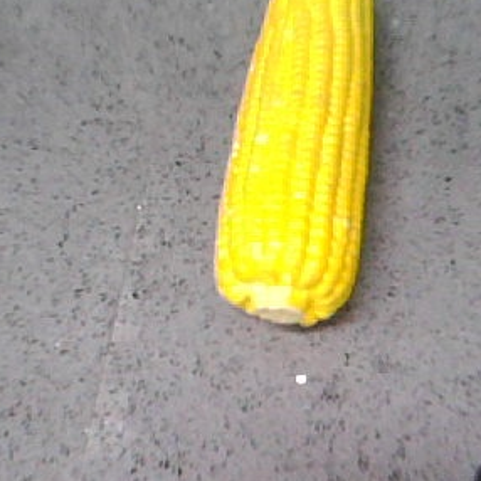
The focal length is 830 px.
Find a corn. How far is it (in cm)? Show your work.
Position in the image: (293, 202)
Edge pixels: (236, 129), (369, 141)
Span in the image = √((369 − 236)² + (141 − 129)²) = 134 px
Physical span ≈ 4.8 cm
Depth = focal length × physical span ÷ span in the image = 830 × 4.8 ÷ 134 = 29.7 cm
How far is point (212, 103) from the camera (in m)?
0.351
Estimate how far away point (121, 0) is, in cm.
37.5
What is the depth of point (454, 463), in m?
0.288
